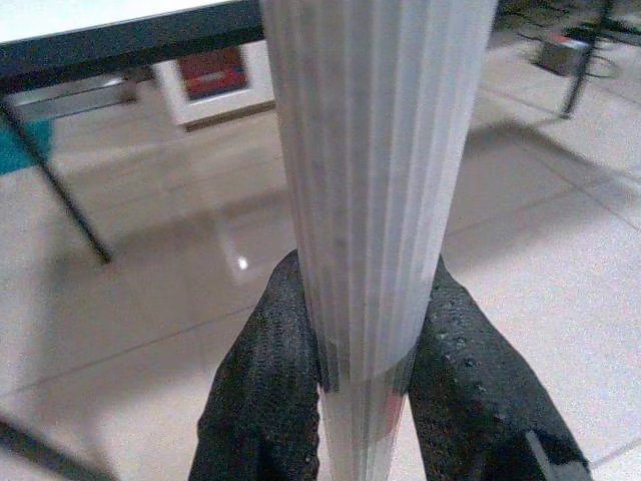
Find the distance between the point at (x=623, y=168) and the camera. -> Roughly 1121 mm.
Of the point at (x=416, y=326) and the point at (x=145, y=416), which sits deeper in the scene? -> The point at (x=145, y=416) is the farther one.
How long would a straight line from the point at (x=442, y=85) to the point at (x=416, y=326) be? -> approx 38 mm
Please compute the straight-line distance between the point at (x=312, y=455) and the point at (x=542, y=226). -> Close to 1087 mm.
